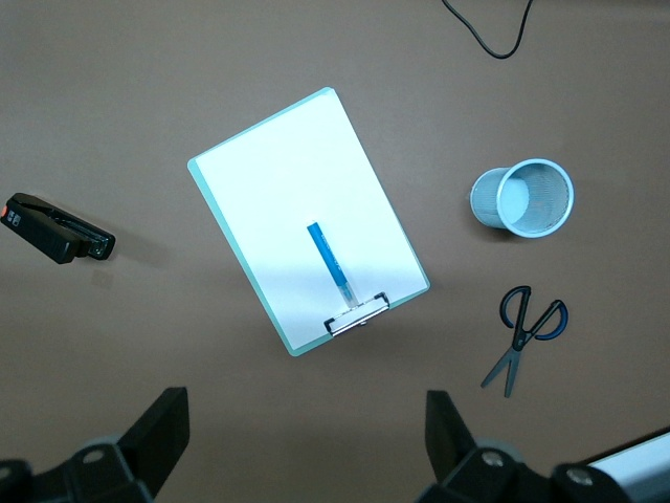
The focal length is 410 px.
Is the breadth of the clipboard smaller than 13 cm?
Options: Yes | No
No
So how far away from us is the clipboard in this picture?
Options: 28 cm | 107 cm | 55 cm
55 cm
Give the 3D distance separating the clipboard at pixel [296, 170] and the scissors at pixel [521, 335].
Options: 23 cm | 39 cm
39 cm
